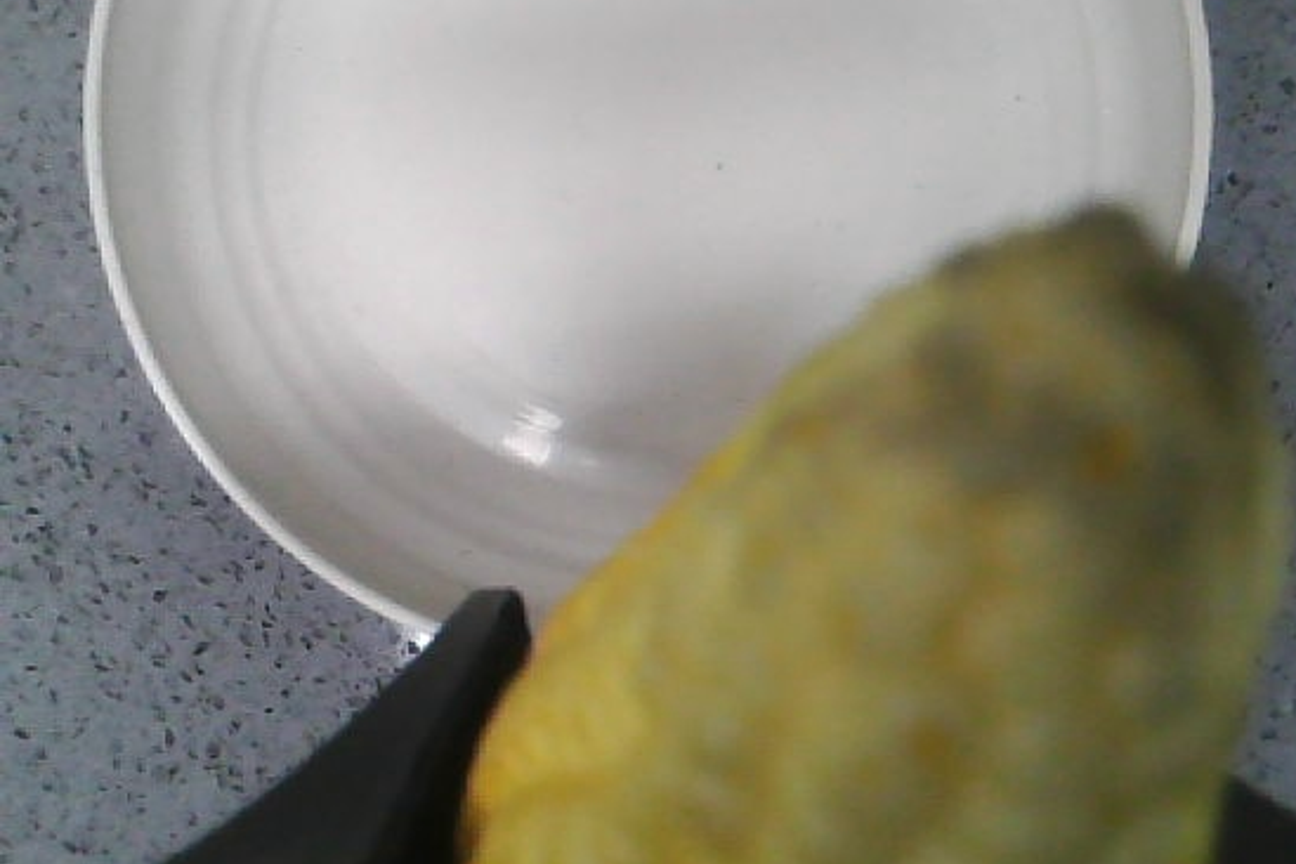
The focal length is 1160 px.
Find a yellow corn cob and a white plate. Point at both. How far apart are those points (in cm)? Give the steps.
Yellow corn cob: at (884, 716), depth ~ 7.2 cm
White plate: at (496, 156), depth ~ 22.2 cm
Offset across the image ~ 8.2 cm
Depth offset = 22.2 - 7.2 = 15.0 cm
Straight-line distance = sqrt(offset across the image**2 + depth offset**2) = sqrt(8.2**2 + 15.0**2) = 17.1 cm
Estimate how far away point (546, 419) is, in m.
0.22
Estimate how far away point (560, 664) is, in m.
0.09
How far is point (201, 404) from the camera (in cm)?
21.0
